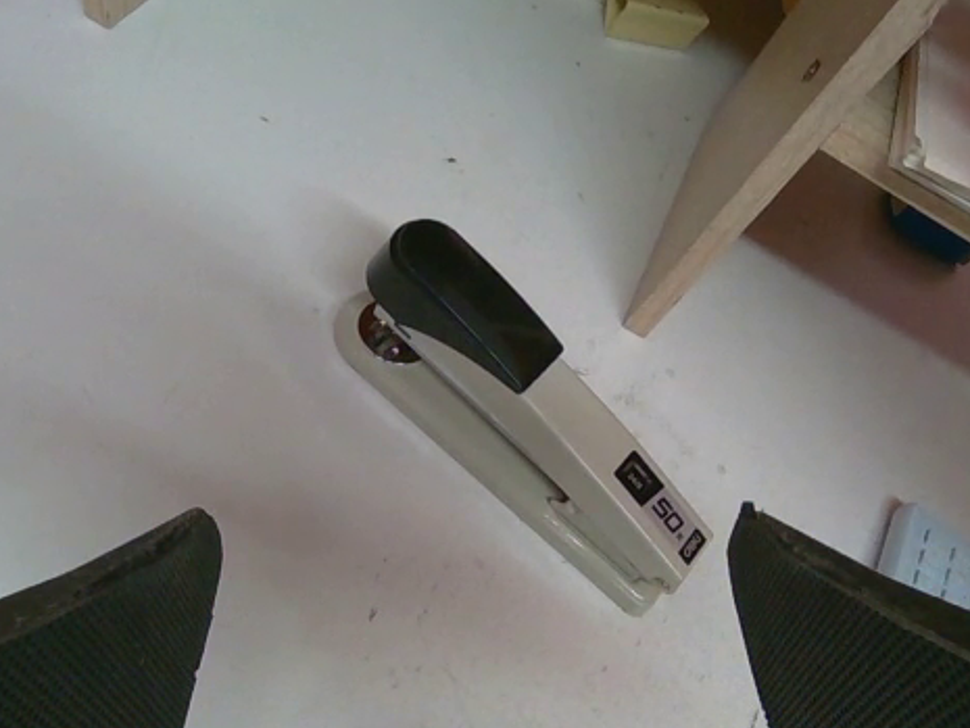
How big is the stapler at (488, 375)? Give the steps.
Actual size ~ 14.2 cm
Edge pixels: (367, 266), (694, 561)
Size in the image = sqrt((694 - 367)**2 + (561 - 266)**2) = 440 px
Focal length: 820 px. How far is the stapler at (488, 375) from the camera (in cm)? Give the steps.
Distance = focal length * actual size / size in the image = 820 * 14.2 / 440 = 26.5 cm
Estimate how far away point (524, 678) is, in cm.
26.4
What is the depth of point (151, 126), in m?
0.31
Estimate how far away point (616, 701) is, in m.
0.27
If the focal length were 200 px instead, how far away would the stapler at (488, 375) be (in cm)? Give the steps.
Distance = focal length * actual size / size in the image = 200 * 14.2 / 440 = 6.5 cm
